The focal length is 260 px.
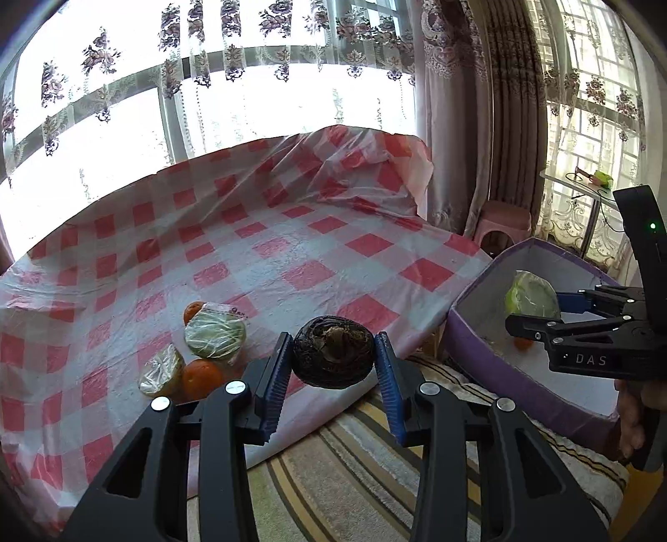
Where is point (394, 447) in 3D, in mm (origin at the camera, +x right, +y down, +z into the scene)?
(40, 116, 144)

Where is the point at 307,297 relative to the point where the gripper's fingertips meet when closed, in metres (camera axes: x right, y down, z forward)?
(-0.033, -0.010, 0.175)

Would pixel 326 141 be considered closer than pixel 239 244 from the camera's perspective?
No

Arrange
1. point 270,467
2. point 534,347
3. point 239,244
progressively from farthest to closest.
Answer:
point 239,244, point 534,347, point 270,467

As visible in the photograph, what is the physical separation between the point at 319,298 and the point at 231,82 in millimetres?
705

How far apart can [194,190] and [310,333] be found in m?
0.60

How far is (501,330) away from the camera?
35.6 cm

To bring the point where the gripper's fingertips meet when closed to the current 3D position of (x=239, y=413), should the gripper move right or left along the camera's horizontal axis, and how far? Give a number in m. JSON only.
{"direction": "left", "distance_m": 0.030}

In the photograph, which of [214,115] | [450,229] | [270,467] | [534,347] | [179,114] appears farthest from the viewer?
[450,229]

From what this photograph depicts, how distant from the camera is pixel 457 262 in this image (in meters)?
0.34

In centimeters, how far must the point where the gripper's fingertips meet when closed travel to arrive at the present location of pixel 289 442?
10.5

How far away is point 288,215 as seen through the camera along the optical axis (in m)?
0.54

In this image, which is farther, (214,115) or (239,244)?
(214,115)

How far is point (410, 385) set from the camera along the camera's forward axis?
8.2 cm

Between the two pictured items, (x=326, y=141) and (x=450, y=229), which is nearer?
(x=326, y=141)

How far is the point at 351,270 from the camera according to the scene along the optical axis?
0.34 m

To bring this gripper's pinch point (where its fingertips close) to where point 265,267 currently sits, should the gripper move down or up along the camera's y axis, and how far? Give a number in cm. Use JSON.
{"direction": "up", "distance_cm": 4.8}

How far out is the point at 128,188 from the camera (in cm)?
44.9

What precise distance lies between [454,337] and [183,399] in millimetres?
284

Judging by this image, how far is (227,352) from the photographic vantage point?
20.6 centimetres

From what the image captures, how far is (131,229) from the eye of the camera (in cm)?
46.0

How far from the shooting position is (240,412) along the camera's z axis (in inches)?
2.74

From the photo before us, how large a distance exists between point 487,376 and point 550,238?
74.03 inches

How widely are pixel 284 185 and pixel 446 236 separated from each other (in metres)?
0.40

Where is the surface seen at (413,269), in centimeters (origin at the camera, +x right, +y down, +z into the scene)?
(10.5, -1.0, 33.3)

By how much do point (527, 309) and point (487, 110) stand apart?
105.3 cm

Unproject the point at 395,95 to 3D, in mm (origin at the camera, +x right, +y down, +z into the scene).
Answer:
(259, -780, 884)
